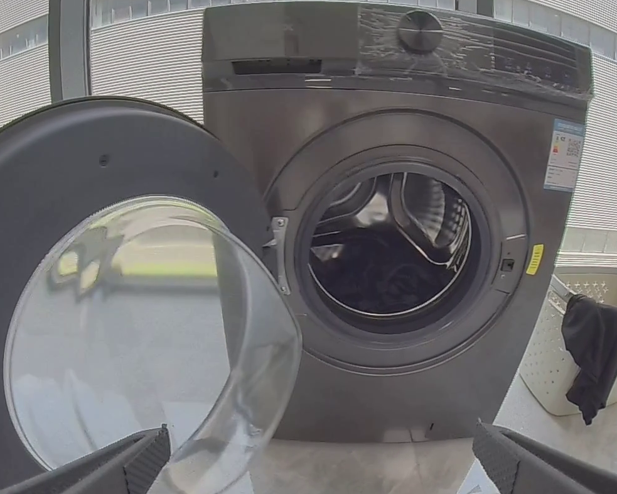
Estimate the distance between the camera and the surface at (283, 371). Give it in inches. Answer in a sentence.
From the lens, the surface at (283, 371) is about 14.1 inches away.
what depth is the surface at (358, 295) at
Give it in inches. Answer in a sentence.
The range from the camera to the surface at (358, 295) is 25.4 inches.
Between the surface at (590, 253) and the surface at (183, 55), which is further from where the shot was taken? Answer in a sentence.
Comparing the surface at (590, 253) and the surface at (183, 55), the more distant object is the surface at (590, 253).
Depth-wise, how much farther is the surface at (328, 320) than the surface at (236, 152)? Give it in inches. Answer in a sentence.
Depth-wise, the surface at (328, 320) exceeds the surface at (236, 152) by 3.8 inches.
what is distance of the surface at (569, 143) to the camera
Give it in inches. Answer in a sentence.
From the lens, the surface at (569, 143) is about 16.1 inches away.
